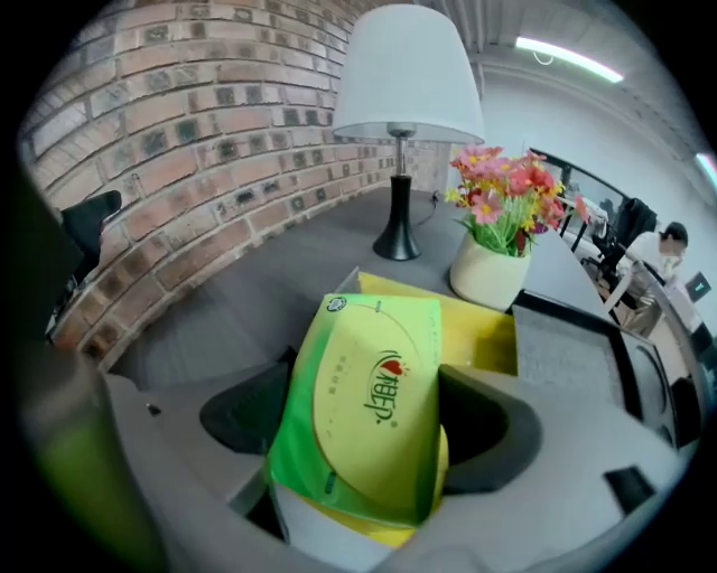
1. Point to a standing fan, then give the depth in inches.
I can't spot any standing fan.
2. Which one is closer to the lens, the spot at (407, 270) or the yellow box @ (485, 327), in this image? Answer in a sentence.
Checking the spot at (407, 270) against the yellow box @ (485, 327), the one with less depth is the yellow box @ (485, 327).
